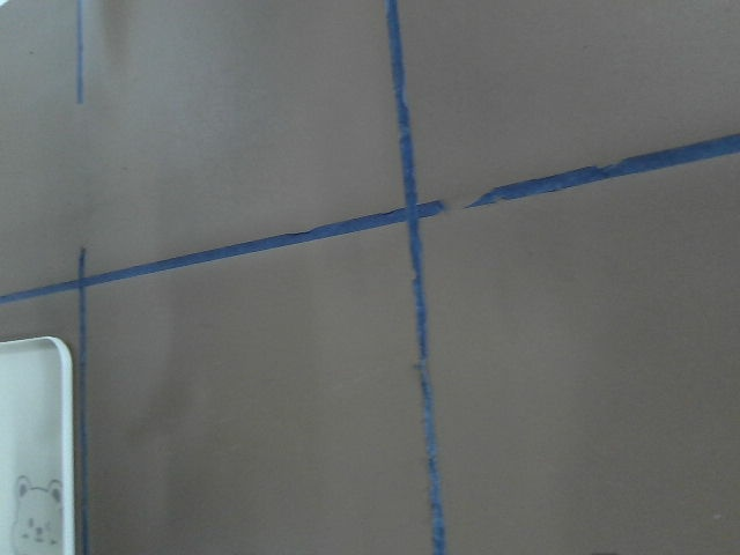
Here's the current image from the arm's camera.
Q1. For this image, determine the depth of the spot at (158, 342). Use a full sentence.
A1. Seen from the camera, the spot at (158, 342) lies at a depth of 0.516 metres.

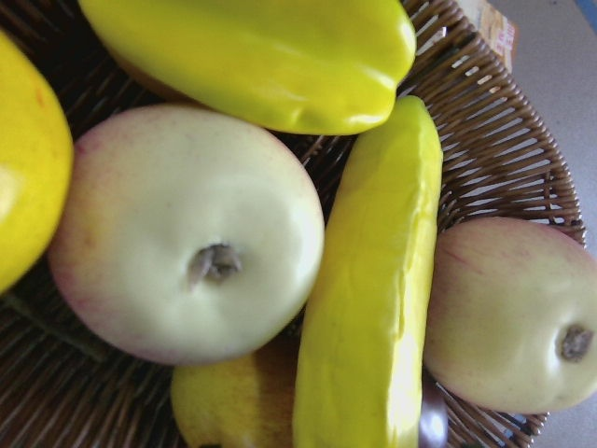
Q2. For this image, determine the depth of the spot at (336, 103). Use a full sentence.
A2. Seen from the camera, the spot at (336, 103) lies at a depth of 0.128 metres.

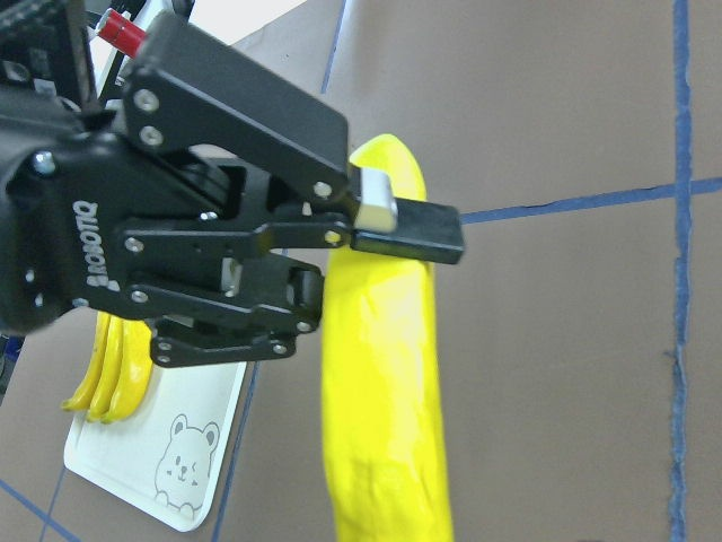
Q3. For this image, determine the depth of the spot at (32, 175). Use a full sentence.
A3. Seen from the camera, the spot at (32, 175) lies at a depth of 0.156 metres.

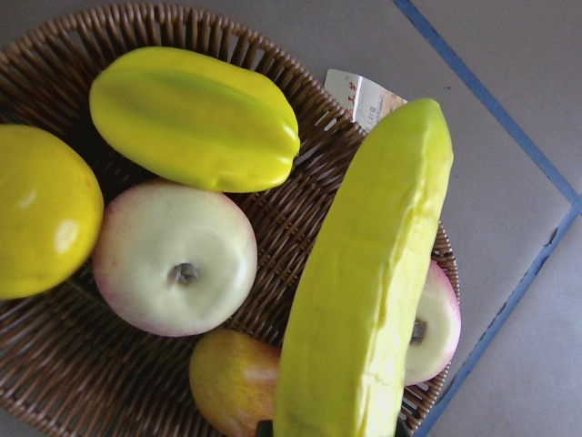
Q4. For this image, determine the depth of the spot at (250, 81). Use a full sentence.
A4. Seen from the camera, the spot at (250, 81) lies at a depth of 0.209 metres.

